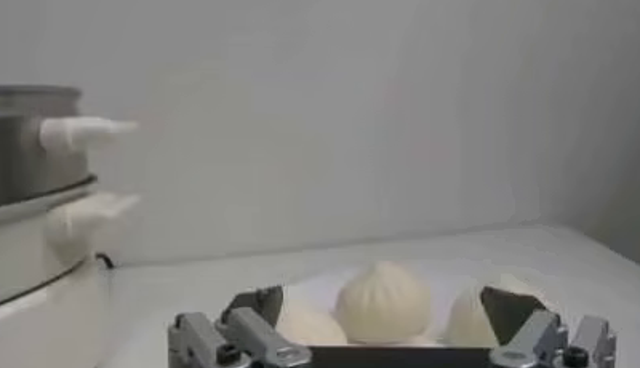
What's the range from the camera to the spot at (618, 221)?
Roughly 69.8 cm from the viewpoint.
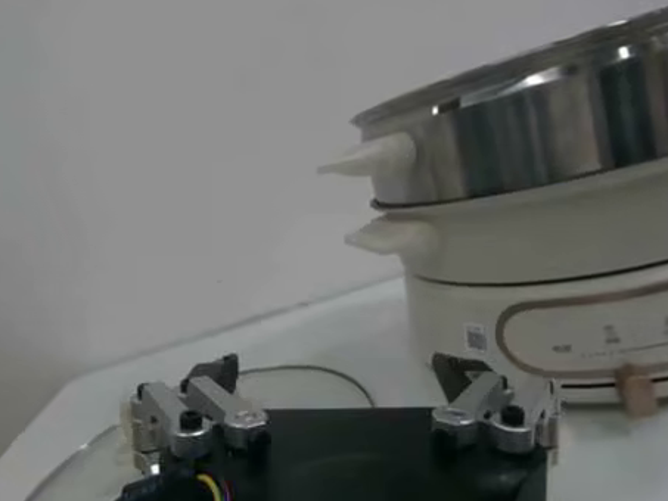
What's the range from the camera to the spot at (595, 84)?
Roughly 25.2 cm from the viewpoint.
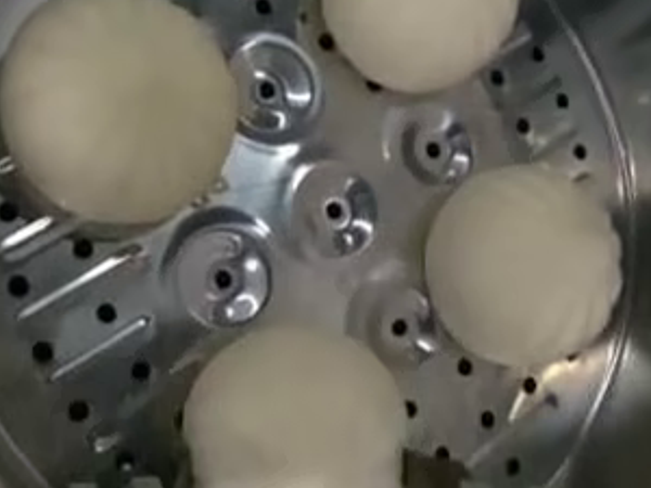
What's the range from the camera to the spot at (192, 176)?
Roughly 22.3 cm from the viewpoint.
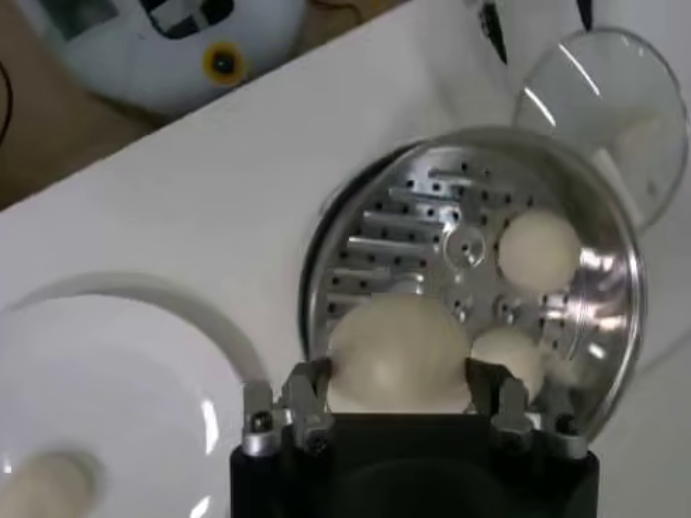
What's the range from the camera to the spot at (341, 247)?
Roughly 39.5 cm from the viewpoint.
